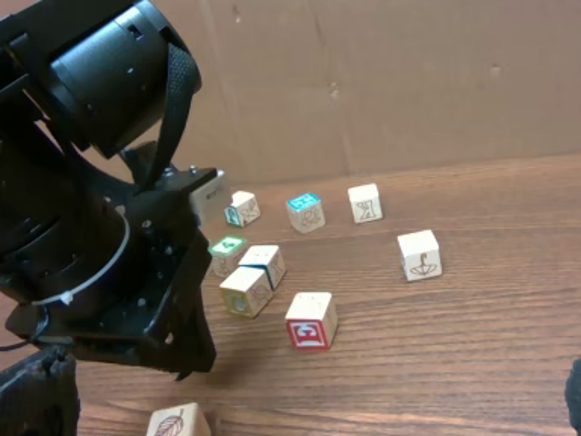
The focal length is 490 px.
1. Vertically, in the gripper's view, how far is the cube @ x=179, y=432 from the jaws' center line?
Down by 0.175 m
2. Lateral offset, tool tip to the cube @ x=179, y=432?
Left by 0.092 m
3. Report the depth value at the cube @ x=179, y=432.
0.287 m
